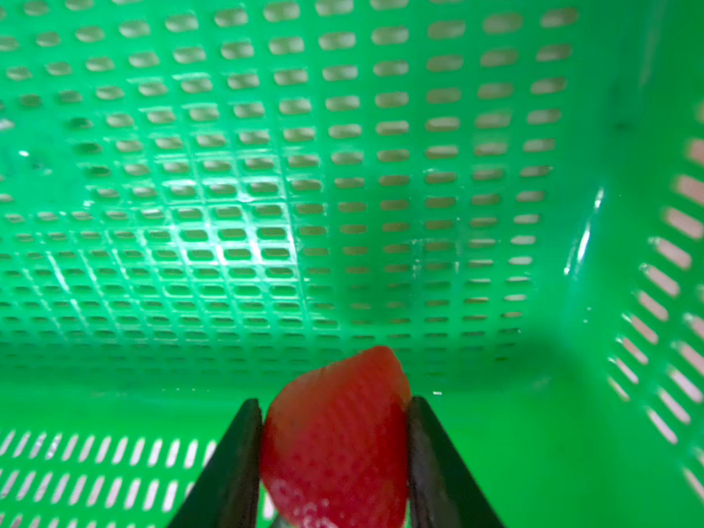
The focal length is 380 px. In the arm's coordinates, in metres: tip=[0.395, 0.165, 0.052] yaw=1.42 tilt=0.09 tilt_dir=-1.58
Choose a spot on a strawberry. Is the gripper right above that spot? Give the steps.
Strawberry: pixel (335, 466)
Where the gripper would land: (329, 426)
Offset right in the image ≈ 0.002 m
Offset up in the image ≈ 0.004 m
Image right, in the arm's axes = (cos(yaw), sin(yaw)) = (cos(1.42), sin(1.42)) = (0.150, 0.989)
Image up, in the arm's axes = (-sin(yaw), cos(yaw)) = (-0.989, 0.150)
Move = offset right × image right + offset up × image up = 0.002 × (0.150, 0.989) + 0.004 × (-0.989, 0.150) = (-0.004, 0.003) m
Target = tip + move = (0.395, 0.165) + (-0.004, 0.003) = (0.391, 0.168) m
Distance to move = √((-0.004)² + 0.003²) = 0.005 m
Lined up (within 0.02 m)? 0.005 < 0.02, so yes
